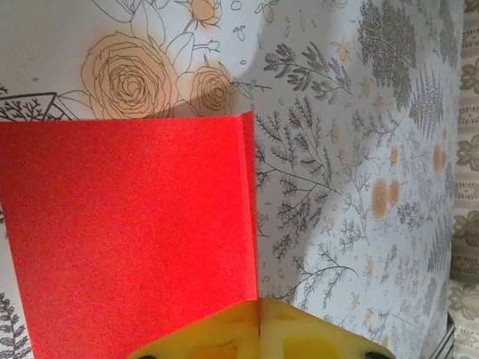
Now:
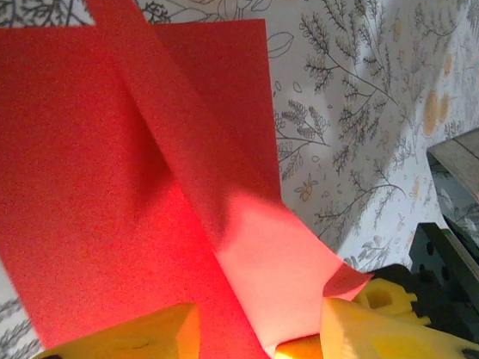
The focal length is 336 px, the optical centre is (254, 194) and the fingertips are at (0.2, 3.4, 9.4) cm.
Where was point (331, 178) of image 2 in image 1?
[271, 265]
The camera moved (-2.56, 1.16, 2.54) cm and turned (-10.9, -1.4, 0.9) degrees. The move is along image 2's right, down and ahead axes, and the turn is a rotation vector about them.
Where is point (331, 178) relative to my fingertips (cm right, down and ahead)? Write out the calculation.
Same point in image 1: (271, 265)
Lens distortion: small
Corrected for the turn = (271, 265) rotated by (10.9, 1.4, -0.9) degrees = (279, 200)
Parallax in x = 279 - 331 = -52 px
Pixels from centre = 279 - 254 = 25 px
Depth = (focal length * move right - pixels from centre * move ahead) / parallax = (336 * (-2.56) - 25 * 2.54) / (-52) = (-860.16 - 63.5) / (-52) = -923.66 / (-52) = 17.8 cm
Right of the camera = (x - centre x) * depth / focal length = (331 - 254) * 17.8 / 336 = 4.1 cm
Down from the camera = (y - centre y) * depth / focal length = (178 - 194) * 17.8 / 336 = -0.8 cm
Offset = (right, down, depth) - fingertips = (4.1, -0.8, 17.8) - (0.2, 3.4, 9.4) = (3.9, -4.2, 8.4) cm
Would the fingertips close on that exact spot? no
